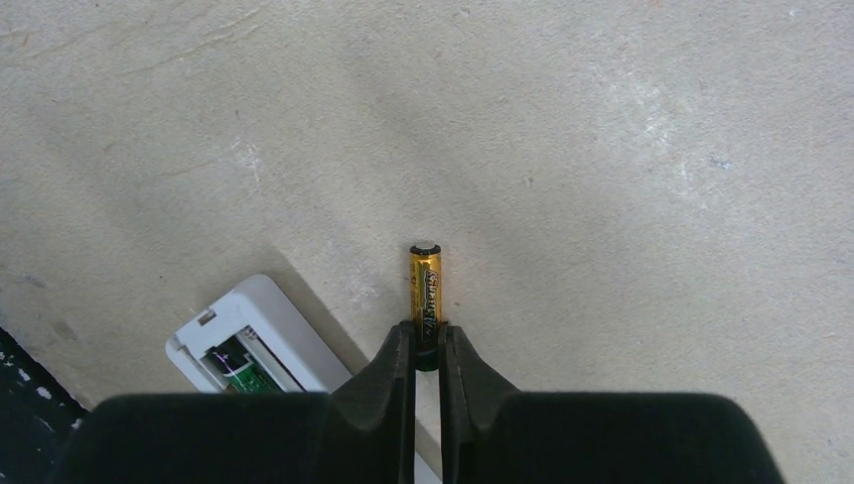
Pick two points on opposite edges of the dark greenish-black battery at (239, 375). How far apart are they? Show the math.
Real size ~ 1.0 cm
Endpoints: (230, 383), (255, 362)
Apparent size = sqrt((255 - 230)**2 + (383 - 362)**2) = 33 px
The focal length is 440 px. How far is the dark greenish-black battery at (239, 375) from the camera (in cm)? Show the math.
Depth = focal length * real size / apparent size = 440 * 1.0 / 33 = 13.3 cm
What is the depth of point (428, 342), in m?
0.116
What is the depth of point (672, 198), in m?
0.141
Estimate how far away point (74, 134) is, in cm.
14.0
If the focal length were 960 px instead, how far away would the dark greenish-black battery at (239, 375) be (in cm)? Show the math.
Depth = focal length * real size / apparent size = 960 * 1.0 / 33 = 29.1 cm
